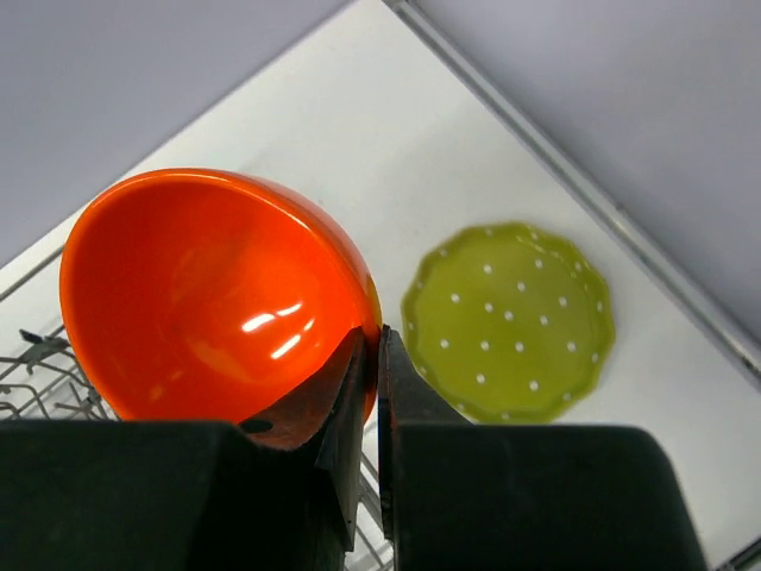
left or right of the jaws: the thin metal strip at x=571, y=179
right
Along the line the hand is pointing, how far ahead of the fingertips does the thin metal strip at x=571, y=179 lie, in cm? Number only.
31.9
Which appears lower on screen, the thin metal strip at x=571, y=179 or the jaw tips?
the jaw tips
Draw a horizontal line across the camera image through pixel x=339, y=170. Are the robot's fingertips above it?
no
